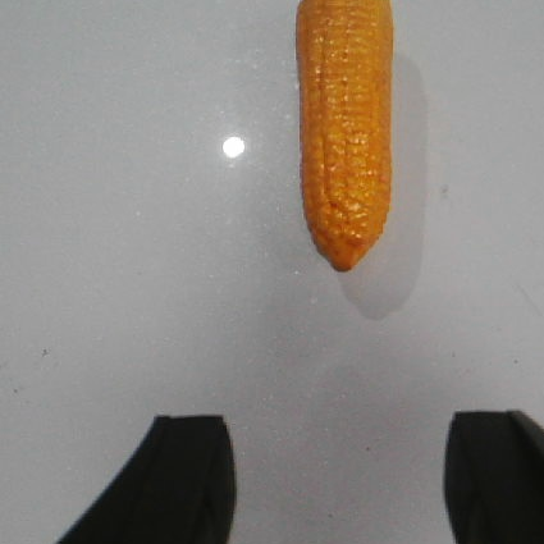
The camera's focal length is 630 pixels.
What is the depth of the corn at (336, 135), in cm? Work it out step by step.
Real size ≈ 3.6 cm
Edges: (301, 135), (389, 135)
Size in pixels = 389 - 301 = 88 px
Distance from the camera = focal length * real size / size in pixels = 630 * 3.6 / 88 = 25.8 cm
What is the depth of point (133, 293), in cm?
29.4
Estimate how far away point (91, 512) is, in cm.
8.5
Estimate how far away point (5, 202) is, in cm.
31.7
